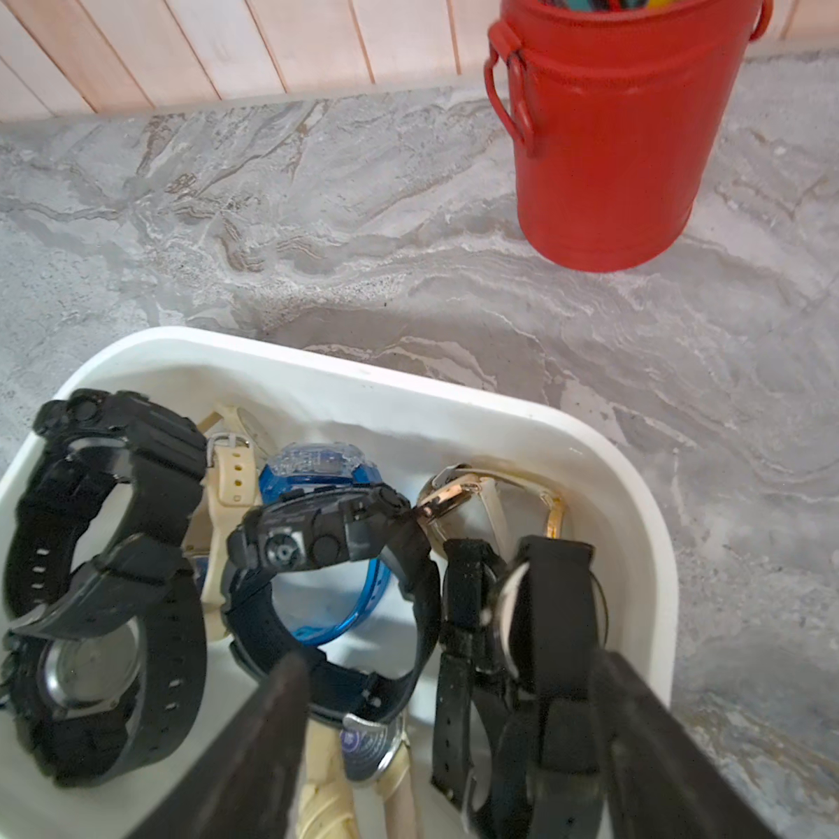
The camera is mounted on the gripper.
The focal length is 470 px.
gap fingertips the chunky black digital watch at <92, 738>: 156mm
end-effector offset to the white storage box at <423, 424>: left by 13mm, then up by 4mm, then forward by 97mm
